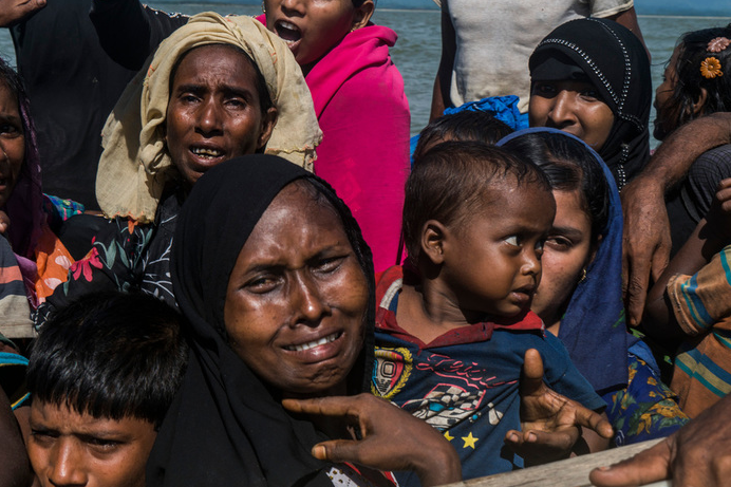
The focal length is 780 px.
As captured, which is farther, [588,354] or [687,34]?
[687,34]

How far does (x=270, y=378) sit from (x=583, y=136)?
222 centimetres

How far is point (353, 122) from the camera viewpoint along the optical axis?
3.47 metres

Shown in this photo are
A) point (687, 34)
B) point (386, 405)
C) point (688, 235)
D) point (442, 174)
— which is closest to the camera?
point (386, 405)

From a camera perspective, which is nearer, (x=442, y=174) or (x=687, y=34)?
(x=442, y=174)

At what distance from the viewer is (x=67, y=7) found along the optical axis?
160 inches

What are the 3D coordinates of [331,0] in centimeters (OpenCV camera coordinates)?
(-15, -110, 356)

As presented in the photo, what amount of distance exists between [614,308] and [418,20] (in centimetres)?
3526

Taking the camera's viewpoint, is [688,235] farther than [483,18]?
No

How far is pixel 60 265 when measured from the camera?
3.05m

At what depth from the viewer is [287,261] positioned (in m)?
1.88

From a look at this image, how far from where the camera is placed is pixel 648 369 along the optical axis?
105 inches

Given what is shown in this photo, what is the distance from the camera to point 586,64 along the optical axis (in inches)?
137

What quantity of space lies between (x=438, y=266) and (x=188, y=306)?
818mm

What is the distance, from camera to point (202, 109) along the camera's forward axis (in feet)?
8.80

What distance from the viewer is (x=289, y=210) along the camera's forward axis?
75.7 inches

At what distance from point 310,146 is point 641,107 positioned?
1.67 meters

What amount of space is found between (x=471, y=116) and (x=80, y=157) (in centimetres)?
212

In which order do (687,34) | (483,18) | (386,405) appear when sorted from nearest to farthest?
(386,405) → (687,34) → (483,18)

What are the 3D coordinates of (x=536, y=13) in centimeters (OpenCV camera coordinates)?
(101, -136, 463)

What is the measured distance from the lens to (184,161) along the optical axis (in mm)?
2683

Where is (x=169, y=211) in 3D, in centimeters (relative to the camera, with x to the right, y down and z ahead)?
(-69, -11, 278)

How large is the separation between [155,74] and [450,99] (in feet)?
9.43
